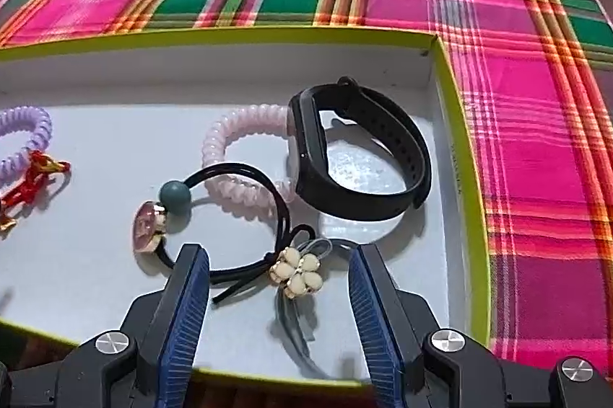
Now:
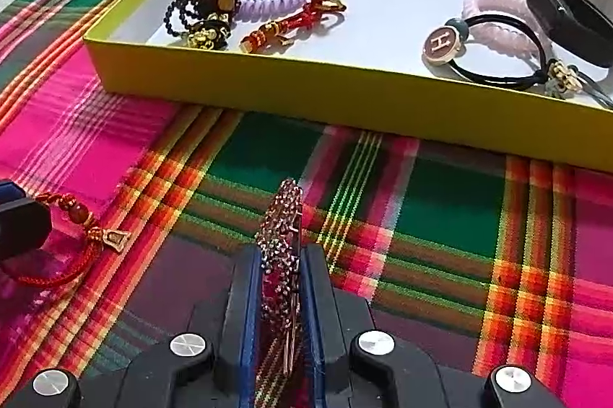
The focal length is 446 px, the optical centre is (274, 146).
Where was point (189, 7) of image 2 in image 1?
out of view
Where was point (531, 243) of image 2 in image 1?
out of view
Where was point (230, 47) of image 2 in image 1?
out of view
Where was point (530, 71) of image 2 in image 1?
[271, 242]
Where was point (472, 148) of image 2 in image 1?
hidden
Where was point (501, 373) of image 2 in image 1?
on the gripper
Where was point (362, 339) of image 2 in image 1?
on the gripper
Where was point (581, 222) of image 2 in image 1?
out of view
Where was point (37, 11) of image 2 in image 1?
out of view
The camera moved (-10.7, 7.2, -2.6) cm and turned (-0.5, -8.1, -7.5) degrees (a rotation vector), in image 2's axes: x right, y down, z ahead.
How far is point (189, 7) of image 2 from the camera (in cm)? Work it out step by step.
Same point in image 1: out of view, so can't triangulate
Depth ≈ 23.8 cm
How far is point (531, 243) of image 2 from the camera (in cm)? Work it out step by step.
Same point in image 1: out of view, so can't triangulate
Depth ≈ 13.4 cm
